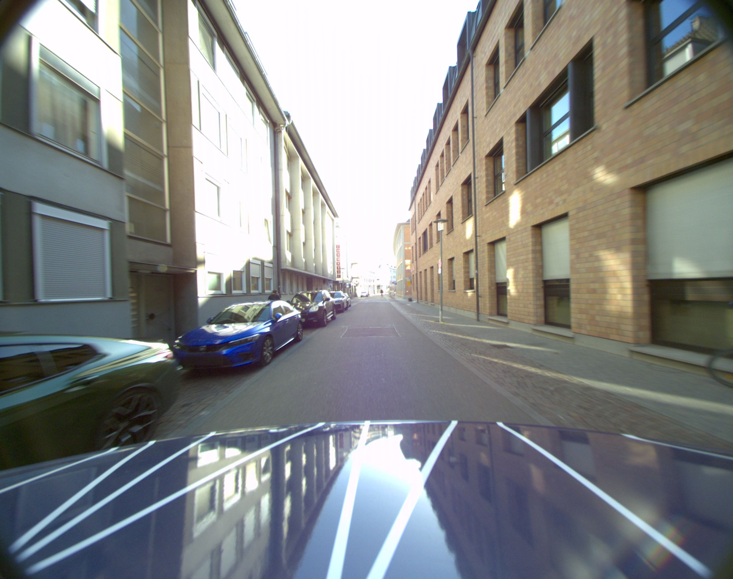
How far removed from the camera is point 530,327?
8.29 metres

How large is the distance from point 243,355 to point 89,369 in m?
2.62

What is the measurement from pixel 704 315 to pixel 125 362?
344 inches

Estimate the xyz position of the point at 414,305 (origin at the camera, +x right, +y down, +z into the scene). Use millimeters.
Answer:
(4695, 1355, 26025)

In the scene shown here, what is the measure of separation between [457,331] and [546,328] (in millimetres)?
3034

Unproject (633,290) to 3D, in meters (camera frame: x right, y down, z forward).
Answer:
(5.33, -0.04, 5.17)

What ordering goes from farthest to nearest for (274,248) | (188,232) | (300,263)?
(300,263)
(274,248)
(188,232)

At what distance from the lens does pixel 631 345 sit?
17.0 feet

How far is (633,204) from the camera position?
16.8 ft

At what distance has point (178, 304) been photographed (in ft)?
26.3

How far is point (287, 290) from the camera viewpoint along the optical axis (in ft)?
55.9

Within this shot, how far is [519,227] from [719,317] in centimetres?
516

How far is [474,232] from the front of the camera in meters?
12.5

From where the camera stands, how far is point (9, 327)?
12.8 feet

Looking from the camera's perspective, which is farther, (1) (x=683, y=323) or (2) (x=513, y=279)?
(2) (x=513, y=279)

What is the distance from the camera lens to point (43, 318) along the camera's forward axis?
4295mm

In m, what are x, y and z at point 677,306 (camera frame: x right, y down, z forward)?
(5.64, 0.25, 4.70)

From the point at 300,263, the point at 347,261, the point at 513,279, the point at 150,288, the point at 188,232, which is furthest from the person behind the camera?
the point at 347,261

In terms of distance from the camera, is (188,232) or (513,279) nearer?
(188,232)

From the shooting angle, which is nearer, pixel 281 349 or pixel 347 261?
pixel 281 349

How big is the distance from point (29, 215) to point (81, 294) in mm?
1467

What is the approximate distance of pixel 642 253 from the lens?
5146 mm

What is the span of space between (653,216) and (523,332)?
184 inches
